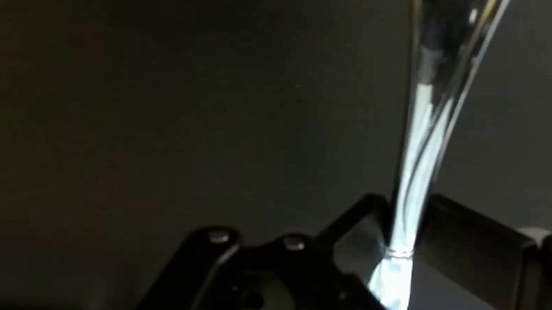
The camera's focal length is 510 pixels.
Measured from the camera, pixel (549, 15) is 26cm away.
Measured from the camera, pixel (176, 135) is 26cm away.
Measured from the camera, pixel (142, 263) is 29cm away.
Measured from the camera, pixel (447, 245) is 13cm away.
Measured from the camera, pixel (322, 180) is 29cm away.
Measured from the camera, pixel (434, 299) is 14cm away.
